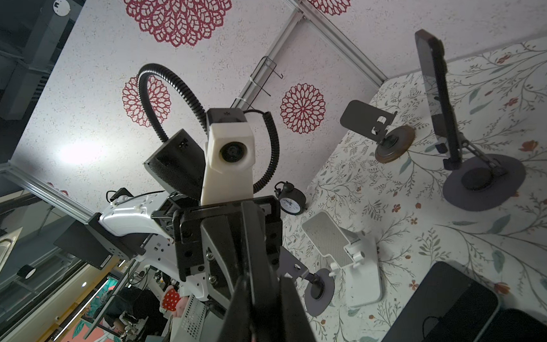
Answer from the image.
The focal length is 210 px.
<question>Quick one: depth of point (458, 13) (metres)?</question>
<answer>0.43</answer>
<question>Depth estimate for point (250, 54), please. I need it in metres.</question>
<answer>0.74</answer>
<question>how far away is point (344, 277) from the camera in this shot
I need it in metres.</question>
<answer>0.40</answer>
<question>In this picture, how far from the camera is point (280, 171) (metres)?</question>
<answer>0.85</answer>
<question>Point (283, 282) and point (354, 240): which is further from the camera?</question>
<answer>point (354, 240)</answer>
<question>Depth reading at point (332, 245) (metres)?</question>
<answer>0.36</answer>
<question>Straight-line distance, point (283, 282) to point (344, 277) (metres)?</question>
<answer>0.37</answer>
